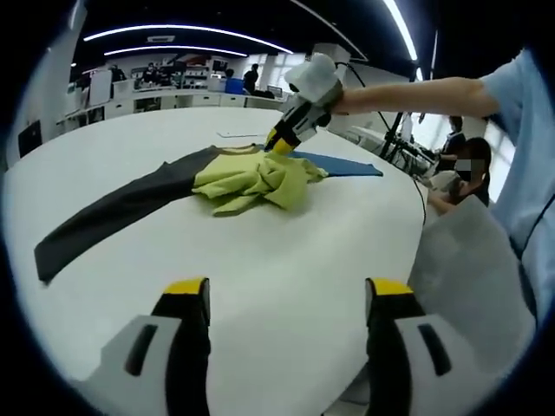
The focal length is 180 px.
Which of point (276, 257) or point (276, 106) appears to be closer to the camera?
point (276, 257)

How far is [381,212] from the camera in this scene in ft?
1.17

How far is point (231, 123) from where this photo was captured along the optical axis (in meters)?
0.66

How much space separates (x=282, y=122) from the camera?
12.60 inches

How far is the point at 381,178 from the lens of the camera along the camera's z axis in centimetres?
55.3

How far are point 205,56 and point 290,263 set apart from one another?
6915 millimetres

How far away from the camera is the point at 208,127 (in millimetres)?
565

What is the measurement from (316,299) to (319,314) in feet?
0.06

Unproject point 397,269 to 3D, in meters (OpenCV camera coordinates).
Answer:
(0.172, 0.099, 0.229)

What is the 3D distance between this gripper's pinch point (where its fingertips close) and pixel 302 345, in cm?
7.7

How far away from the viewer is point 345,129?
4.52 m

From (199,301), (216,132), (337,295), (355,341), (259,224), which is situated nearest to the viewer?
(199,301)

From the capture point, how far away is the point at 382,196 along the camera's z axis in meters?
0.43

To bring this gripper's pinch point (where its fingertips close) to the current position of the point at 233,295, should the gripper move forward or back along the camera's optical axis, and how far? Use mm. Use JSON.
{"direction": "forward", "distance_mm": 31}

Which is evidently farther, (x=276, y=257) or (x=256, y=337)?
(x=276, y=257)

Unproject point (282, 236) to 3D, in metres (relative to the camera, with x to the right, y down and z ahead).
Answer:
(-0.004, 0.042, 0.238)

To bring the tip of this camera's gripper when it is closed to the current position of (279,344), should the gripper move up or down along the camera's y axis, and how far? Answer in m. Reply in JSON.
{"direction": "down", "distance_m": 0.071}

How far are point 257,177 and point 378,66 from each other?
5461 millimetres

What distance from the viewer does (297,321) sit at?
0.482 ft

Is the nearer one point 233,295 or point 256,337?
point 256,337

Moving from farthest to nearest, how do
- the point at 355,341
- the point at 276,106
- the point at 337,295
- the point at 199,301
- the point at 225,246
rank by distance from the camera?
the point at 276,106 → the point at 225,246 → the point at 337,295 → the point at 355,341 → the point at 199,301

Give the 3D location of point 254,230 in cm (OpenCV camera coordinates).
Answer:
(-4.0, 3.4, 23.5)

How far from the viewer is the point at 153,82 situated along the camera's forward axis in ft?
11.17

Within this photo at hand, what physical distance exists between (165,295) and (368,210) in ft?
1.20

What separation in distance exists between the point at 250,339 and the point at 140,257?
146 millimetres

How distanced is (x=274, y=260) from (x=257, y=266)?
0.86 inches

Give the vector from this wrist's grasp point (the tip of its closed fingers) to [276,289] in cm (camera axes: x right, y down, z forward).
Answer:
(-0.7, 3.7, 4.9)
